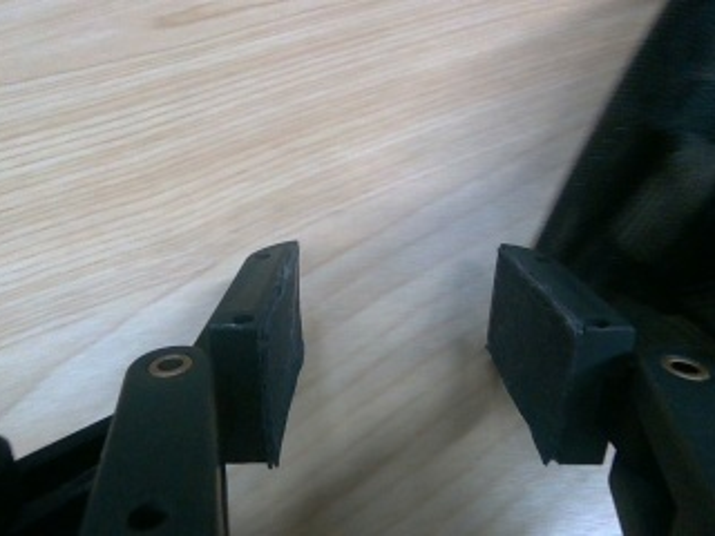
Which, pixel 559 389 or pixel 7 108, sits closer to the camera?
pixel 559 389

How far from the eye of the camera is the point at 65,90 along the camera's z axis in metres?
0.143

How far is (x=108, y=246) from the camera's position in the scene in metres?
0.120

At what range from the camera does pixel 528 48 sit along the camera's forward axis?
160 millimetres

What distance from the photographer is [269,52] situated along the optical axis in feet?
0.504

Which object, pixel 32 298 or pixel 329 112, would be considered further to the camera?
pixel 329 112

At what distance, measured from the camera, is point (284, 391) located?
8.2 cm

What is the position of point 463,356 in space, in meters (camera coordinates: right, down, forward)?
(0.024, 0.020, 0.111)

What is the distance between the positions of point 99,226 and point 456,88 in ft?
0.360

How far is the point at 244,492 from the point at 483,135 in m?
0.112

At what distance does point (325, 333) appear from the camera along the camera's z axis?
0.112 meters

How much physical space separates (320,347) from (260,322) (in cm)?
4.0

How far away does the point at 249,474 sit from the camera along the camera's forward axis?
0.098m

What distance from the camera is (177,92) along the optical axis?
0.473ft

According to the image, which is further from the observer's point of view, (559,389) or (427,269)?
(427,269)

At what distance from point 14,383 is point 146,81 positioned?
92mm

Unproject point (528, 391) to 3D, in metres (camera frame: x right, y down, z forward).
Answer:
(0.029, 0.021, 0.084)

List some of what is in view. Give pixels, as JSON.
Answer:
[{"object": "pouch fabric", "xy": [704, 168]}]
